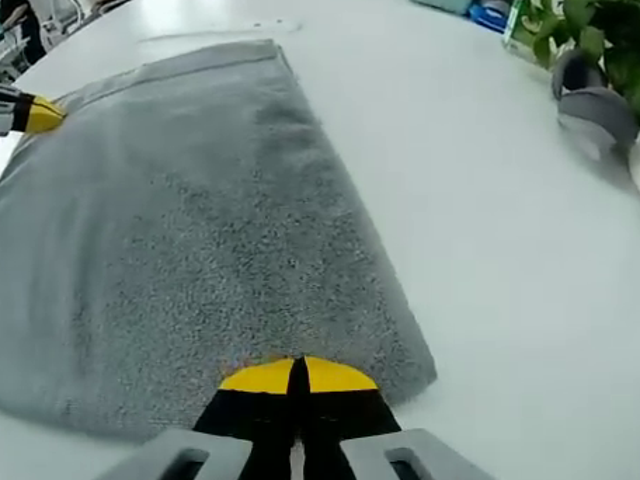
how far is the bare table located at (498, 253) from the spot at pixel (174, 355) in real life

18.0 cm

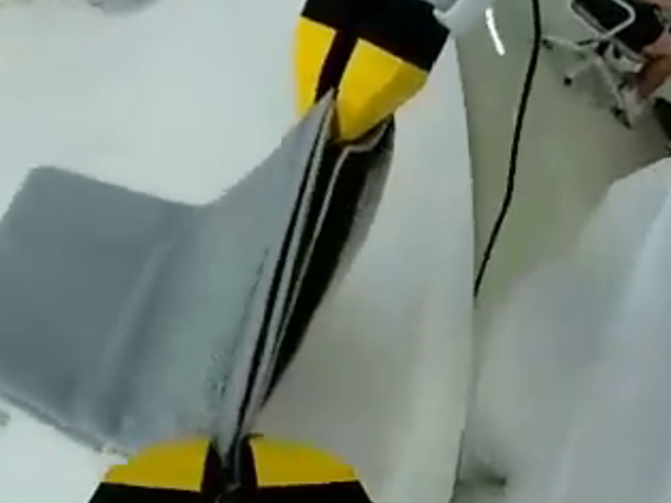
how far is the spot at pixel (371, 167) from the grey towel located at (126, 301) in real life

20.5 cm

